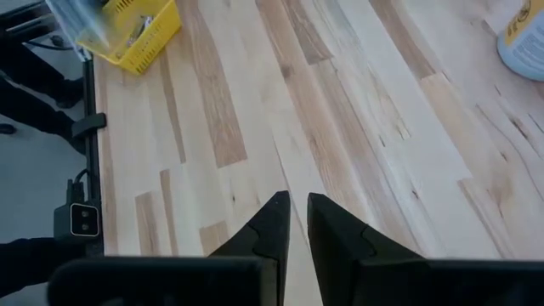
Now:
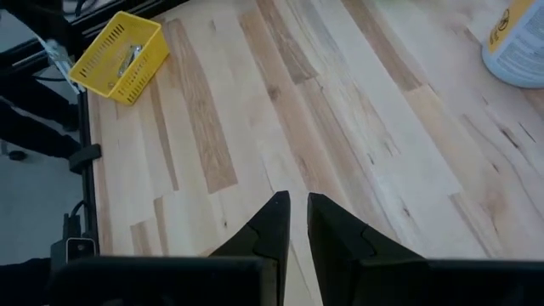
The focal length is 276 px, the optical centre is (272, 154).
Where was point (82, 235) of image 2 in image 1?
[85, 202]
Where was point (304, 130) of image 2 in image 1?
[317, 110]
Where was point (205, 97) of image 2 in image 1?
[216, 72]
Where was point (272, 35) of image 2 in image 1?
[287, 14]
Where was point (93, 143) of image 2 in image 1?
[98, 112]
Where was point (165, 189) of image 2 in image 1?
[172, 161]
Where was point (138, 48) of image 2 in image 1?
[149, 19]
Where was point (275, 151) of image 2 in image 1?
[287, 129]
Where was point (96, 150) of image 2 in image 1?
[101, 119]
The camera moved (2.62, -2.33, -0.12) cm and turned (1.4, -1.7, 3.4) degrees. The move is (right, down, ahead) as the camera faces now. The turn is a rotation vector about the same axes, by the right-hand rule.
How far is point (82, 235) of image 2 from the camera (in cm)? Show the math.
Match in image 1: (85, 202)
Lens distortion: small
Without the rotation = (85, 202) rotated by (-1.4, 1.7, -3.4) degrees = (99, 219)
Disparity in x = 99 - 82 = 17 px
Pixels from centre = 99 - 272 = -173 px
Depth = (focal length * move right - pixels from centre * move ahead) / disparity = (276 * 2.62 - (-173) * (-0.12)) / 17 = (723.12 - 20.76) / 17 = 702.36 / 17 = 41.3 cm
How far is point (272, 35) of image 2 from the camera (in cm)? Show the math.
Match in image 1: (287, 14)
Lens distortion: small
Without the rotation = (287, 14) rotated by (-1.4, 1.7, -3.4) degrees = (287, 21)
Disparity in x = 287 - 272 = 15 px
Pixels from centre = 287 - 272 = 15 px
Depth = (focal length * move right - pixels from centre * move ahead) / disparity = (276 * 2.62 - 15 * (-0.12)) / 15 = (723.12 - (-1.8)) / 15 = 724.92 / 15 = 48.3 cm
